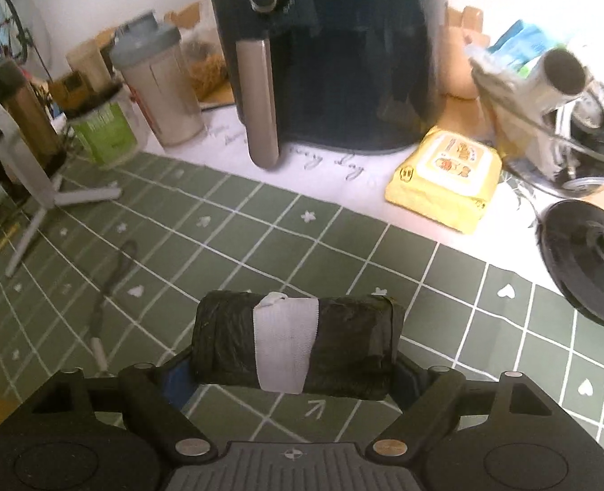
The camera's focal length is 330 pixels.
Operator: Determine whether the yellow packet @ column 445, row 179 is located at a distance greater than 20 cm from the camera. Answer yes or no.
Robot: yes
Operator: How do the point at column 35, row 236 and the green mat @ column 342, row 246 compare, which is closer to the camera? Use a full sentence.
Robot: In the comparison between the point at column 35, row 236 and the green mat @ column 342, row 246, the closer to the camera is the green mat @ column 342, row 246.
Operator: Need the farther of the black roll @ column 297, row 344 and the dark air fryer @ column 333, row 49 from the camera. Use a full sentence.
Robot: Of the black roll @ column 297, row 344 and the dark air fryer @ column 333, row 49, the more distant from the viewpoint is the dark air fryer.
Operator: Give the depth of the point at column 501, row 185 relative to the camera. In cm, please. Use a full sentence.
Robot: In this image, the depth of the point at column 501, row 185 is roughly 31.6 cm.
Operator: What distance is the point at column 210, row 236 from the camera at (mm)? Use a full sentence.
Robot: The point at column 210, row 236 is at a depth of 321 mm.
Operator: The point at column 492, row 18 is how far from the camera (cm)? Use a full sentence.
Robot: From where the picture was taken, the point at column 492, row 18 is about 39.7 cm away.
